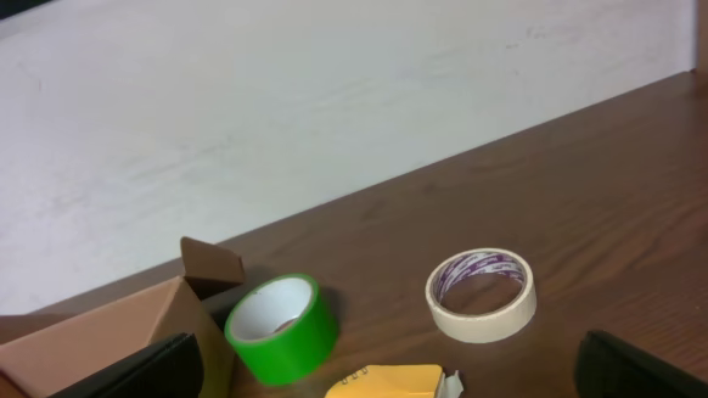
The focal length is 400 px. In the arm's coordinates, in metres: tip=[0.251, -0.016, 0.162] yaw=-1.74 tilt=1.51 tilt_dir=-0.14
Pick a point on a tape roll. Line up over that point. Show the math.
Tape roll: pixel (296, 329)
Going straight down, the gripper lands: below the image
Error right in the image ≈ -0.123 m
Error up in the image ≈ 0.172 m
Image right, in the arm's axes = (cos(yaw), sin(yaw)) = (cos(-1.74), sin(-1.74)) = (-0.168, -0.986)
Image up, in the arm's axes = (-sin(yaw), cos(yaw)) = (0.986, -0.168)
Move = error right × image right + error up × image up = -0.123 × (-0.168, -0.986) + 0.172 × (0.986, -0.168) = (0.190, 0.092) m
New position = tip + move = (0.251, -0.016) + (0.190, 0.092) = (0.441, 0.076) m
Distance to move = √(0.190² + 0.092²) = 0.211 m
Lined up before moving (within 0.02 m)? 0.211 ≥ 0.02, so no
